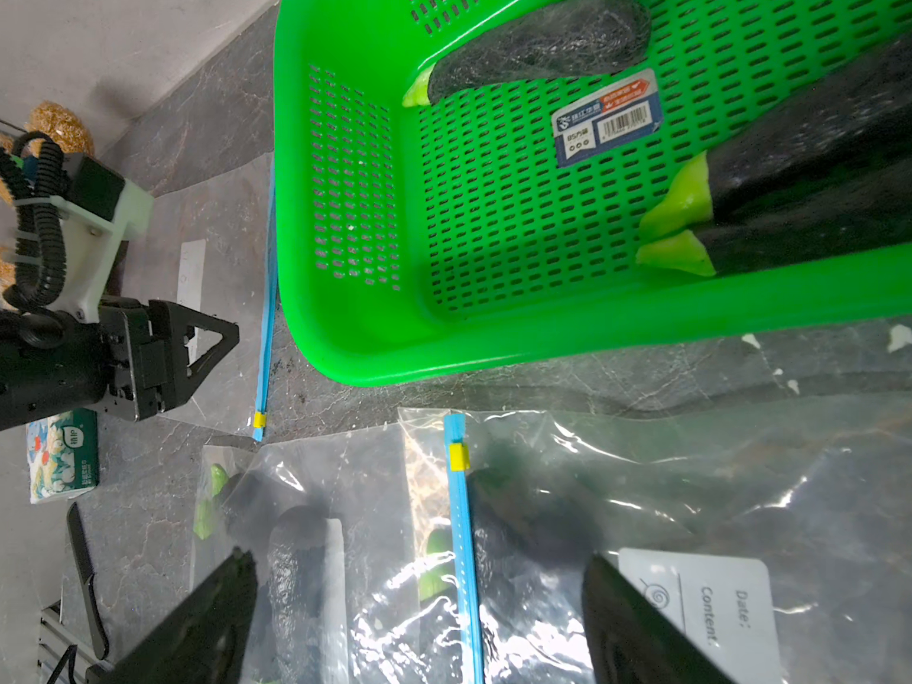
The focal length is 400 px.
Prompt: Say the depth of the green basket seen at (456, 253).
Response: Roughly 27.3 centimeters.

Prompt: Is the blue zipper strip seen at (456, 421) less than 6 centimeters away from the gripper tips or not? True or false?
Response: false

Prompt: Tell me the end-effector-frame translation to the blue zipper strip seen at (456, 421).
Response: In the end effector's own frame, reaching the blue zipper strip seen at (456, 421) takes a move of 1.8 centimeters to the right, 5.0 centimeters down and 12.5 centimeters forward.

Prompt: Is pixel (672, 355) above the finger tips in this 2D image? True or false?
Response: True.

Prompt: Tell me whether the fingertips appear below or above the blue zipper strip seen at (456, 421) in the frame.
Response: In the frame, the fingertips are below the blue zipper strip seen at (456, 421).

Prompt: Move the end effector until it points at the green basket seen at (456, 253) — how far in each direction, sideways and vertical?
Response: Approximately 2.1 centimeters to the right and 2.0 centimeters up.

